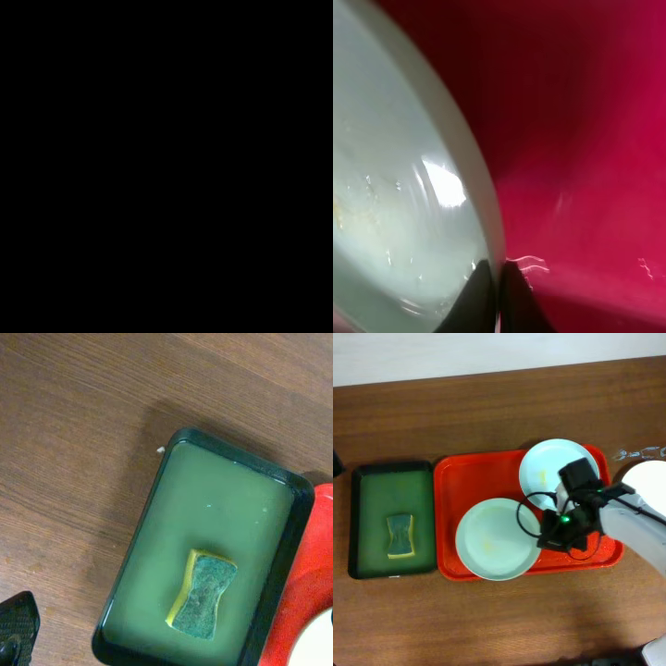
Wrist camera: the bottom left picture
[INFO] breadth of the sponge near (202, 595): 0.05 m
[INFO] the sponge near (202, 595) distance from viewpoint: 0.34 m
[INFO] the sponge near (202, 595) span: 0.10 m
[INFO] the tray near (150, 526) depth value: 0.36 m
[INFO] Distance (the tray near (150, 526), the sponge near (202, 595)): 0.10 m
